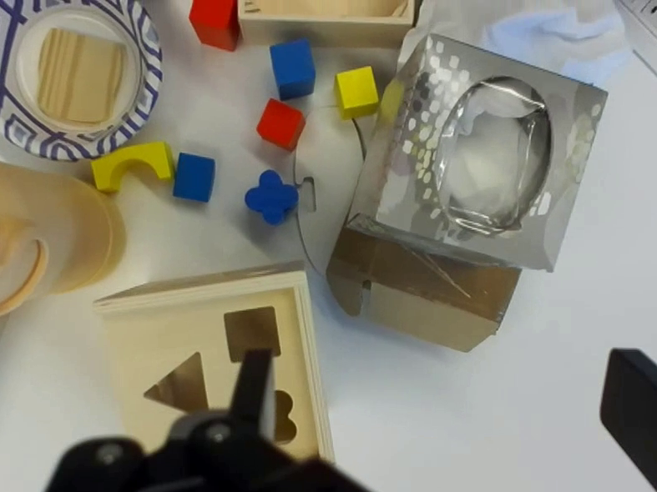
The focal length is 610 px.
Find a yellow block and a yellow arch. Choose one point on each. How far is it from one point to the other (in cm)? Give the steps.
Yellow block: pixel (356, 92), depth ~ 49.7 cm
Yellow arch: pixel (133, 162), depth ~ 50.2 cm
Offset in the image plane ~ 19.1 cm
Depth offset = 50.2 - 49.7 = 0.5 cm
Total distance = sqrt(offset in the image plane**2 + depth offset**2) = sqrt(19.1**2 + 0.5**2) = 19.1 cm
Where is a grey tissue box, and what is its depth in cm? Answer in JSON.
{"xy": [493, 158], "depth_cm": 36.4}
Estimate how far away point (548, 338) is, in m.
0.557
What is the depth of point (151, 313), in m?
0.397
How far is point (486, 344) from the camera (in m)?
0.554
